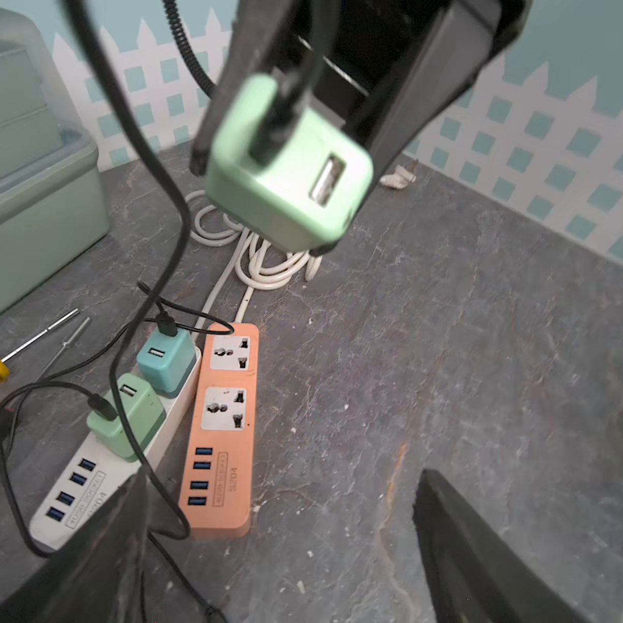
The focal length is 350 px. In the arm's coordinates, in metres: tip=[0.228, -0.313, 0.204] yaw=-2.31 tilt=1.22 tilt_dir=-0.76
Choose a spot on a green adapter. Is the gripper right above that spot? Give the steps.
Green adapter: pixel (286, 168)
Spot straight below the gripper: (263, 587)
Gap right in the picture ≈ -0.002 m
Gap up in the picture ≈ 0.052 m
Picture right, in the arm's axes = (cos(yaw), sin(yaw)) = (cos(-2.31), sin(-2.31)) = (-0.674, -0.739)
Picture up, in the arm's axes = (-sin(yaw), cos(yaw)) = (0.739, -0.674)
Move = gap right × picture right + gap up × picture up = -0.002 × (-0.674, -0.739) + 0.052 × (0.739, -0.674) = (0.040, -0.034) m
Target = tip + move = (0.228, -0.313) + (0.040, -0.034) = (0.268, -0.347) m
Distance to move = √(0.040² + (-0.034)²) = 0.052 m
Lined up (within 0.02 m)? 0.052 ≥ 0.02, so no
